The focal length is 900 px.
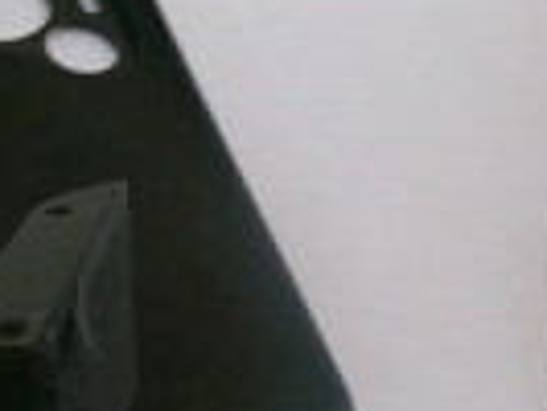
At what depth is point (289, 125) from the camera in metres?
0.223

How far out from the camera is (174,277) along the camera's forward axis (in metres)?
0.178

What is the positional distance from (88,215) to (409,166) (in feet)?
0.464

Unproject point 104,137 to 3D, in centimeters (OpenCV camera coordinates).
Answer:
(-3.7, -1.5, 19.7)

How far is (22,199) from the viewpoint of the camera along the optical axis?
18.0 cm

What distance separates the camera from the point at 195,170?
0.198m

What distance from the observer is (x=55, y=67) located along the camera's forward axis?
0.676 ft

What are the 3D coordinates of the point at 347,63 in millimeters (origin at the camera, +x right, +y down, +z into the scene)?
(20, -39, 247)

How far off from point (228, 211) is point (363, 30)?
0.091 meters

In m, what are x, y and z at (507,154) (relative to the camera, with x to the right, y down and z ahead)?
(0.063, -0.014, 0.243)

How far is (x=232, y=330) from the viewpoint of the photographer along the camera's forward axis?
173 millimetres

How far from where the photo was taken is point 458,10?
0.282m

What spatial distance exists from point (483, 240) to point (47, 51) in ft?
0.374

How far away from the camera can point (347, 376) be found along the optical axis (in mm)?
179

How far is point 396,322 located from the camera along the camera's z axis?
192 mm

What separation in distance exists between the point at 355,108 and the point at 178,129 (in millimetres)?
53
